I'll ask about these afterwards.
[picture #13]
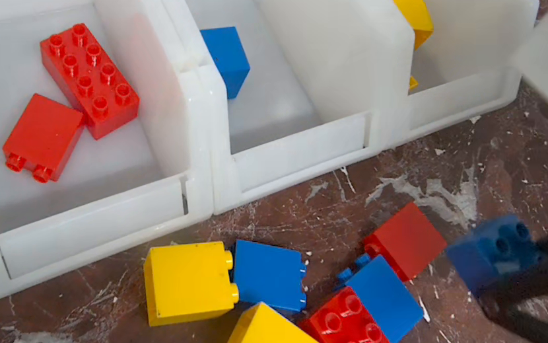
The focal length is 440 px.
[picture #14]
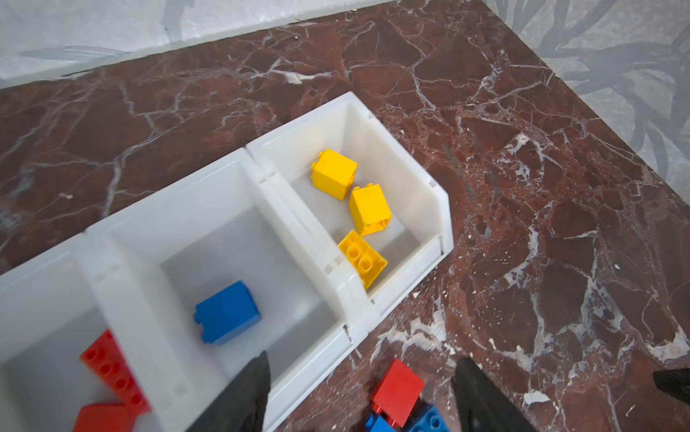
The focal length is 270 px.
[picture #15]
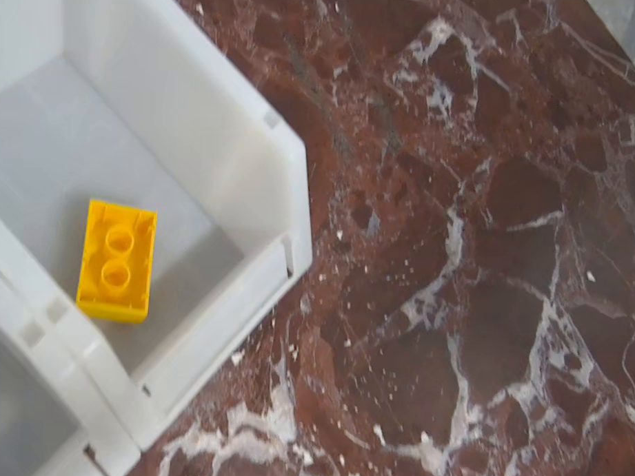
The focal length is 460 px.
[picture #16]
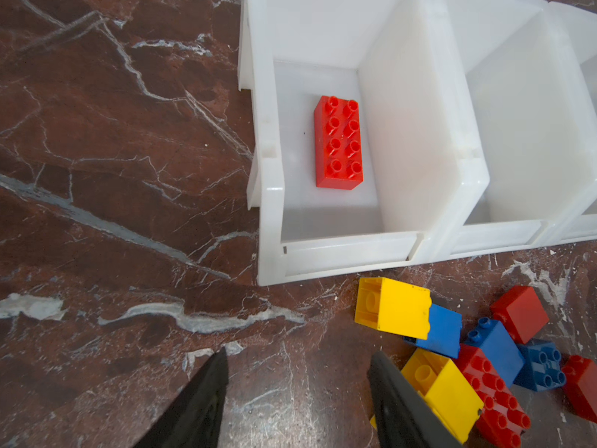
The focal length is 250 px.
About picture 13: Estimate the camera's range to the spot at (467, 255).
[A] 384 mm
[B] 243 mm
[B] 243 mm
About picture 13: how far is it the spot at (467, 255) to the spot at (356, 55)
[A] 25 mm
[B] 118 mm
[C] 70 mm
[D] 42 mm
[B] 118 mm
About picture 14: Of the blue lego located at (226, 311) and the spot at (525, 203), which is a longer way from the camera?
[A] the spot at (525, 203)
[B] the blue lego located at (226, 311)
[A] the spot at (525, 203)
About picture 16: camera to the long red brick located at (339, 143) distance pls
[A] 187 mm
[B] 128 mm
[A] 187 mm
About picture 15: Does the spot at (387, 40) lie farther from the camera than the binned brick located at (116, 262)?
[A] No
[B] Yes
[B] Yes
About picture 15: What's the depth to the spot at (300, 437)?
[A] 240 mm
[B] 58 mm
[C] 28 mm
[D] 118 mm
[A] 240 mm
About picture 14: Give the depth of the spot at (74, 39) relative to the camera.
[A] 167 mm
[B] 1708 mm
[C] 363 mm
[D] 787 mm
[C] 363 mm
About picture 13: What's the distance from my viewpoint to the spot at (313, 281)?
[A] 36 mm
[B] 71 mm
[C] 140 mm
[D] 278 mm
[D] 278 mm
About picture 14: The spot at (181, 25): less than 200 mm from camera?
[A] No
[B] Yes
[A] No
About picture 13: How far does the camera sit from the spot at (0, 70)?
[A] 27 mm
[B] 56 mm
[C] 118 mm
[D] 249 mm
[D] 249 mm
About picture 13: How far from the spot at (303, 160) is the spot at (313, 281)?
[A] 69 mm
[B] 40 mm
[A] 69 mm
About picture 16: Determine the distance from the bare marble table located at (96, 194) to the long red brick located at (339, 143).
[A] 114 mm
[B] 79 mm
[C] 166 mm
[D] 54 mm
[C] 166 mm
